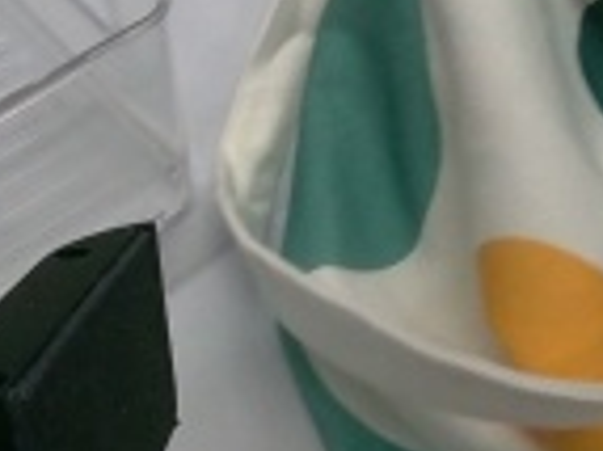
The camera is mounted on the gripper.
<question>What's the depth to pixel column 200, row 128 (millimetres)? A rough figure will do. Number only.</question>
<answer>307</answer>
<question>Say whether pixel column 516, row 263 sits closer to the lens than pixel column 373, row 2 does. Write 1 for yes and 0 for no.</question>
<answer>1</answer>
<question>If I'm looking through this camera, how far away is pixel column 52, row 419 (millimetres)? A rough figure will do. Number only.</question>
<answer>79</answer>
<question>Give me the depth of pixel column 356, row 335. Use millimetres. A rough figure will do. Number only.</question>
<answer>197</answer>
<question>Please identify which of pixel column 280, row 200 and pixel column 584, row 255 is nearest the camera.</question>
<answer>pixel column 584, row 255</answer>
